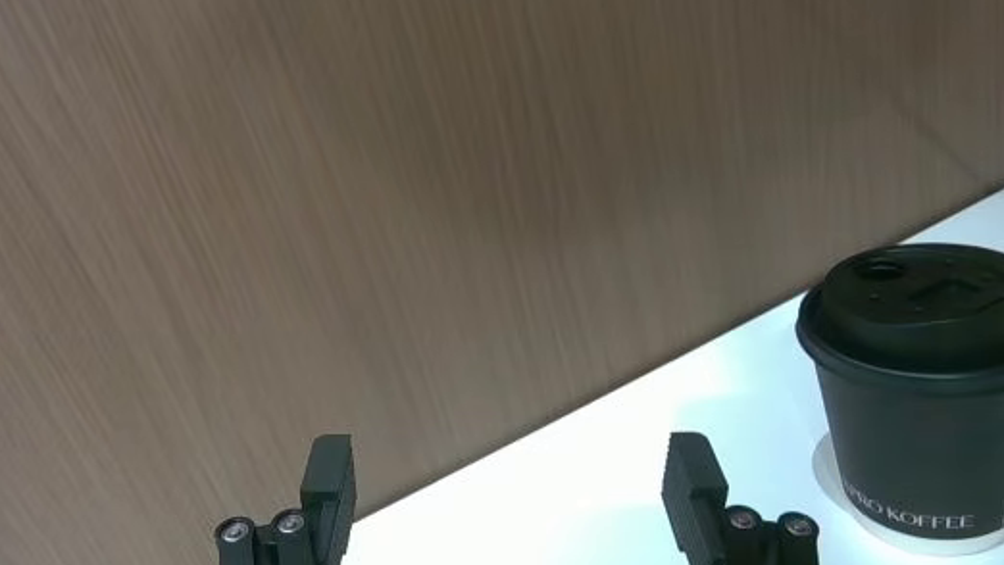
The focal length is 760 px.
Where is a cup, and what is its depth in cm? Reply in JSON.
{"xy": [937, 396], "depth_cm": 25.3}
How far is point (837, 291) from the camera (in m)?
0.29
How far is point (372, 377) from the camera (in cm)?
39.6
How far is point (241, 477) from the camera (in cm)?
38.2
